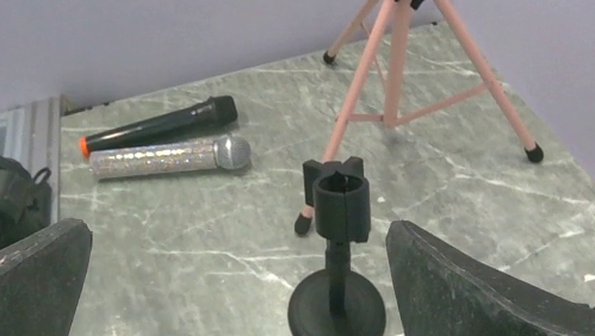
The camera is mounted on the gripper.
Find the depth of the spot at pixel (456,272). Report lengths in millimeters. about 104 millimeters
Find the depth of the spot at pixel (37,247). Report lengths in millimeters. about 115 millimeters
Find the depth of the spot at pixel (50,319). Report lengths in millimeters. about 120 millimeters
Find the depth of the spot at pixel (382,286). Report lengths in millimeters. about 622 millimeters
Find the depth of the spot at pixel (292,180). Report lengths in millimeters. about 730 millimeters
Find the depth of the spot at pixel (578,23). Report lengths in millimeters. about 683 millimeters
